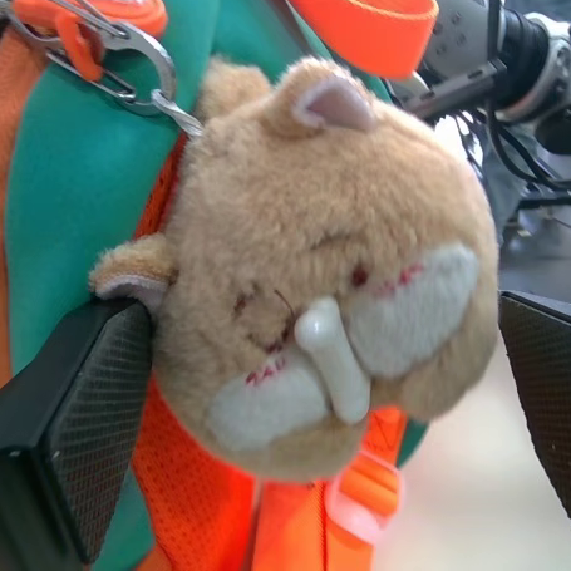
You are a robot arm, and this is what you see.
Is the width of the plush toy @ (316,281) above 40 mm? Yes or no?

yes

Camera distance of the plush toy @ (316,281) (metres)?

0.085 m

